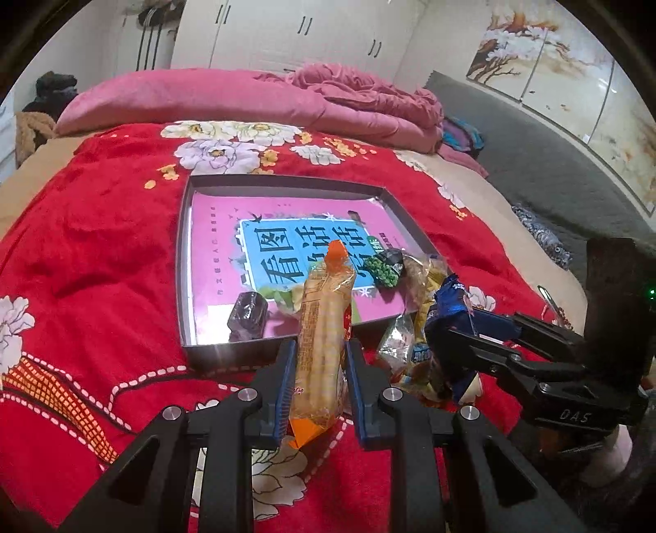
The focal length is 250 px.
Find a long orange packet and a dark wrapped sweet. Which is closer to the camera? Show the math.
Long orange packet: at (324, 328), depth ≈ 11.5 cm
Dark wrapped sweet: at (248, 316), depth ≈ 17.8 cm
Depths: 11.5 < 17.8
Closer to the camera: long orange packet
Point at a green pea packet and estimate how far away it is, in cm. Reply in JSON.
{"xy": [383, 271], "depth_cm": 27.4}
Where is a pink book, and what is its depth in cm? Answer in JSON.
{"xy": [230, 254], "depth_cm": 24.2}
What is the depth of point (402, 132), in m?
0.790
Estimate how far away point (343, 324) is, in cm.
12.0
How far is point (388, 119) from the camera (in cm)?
73.8
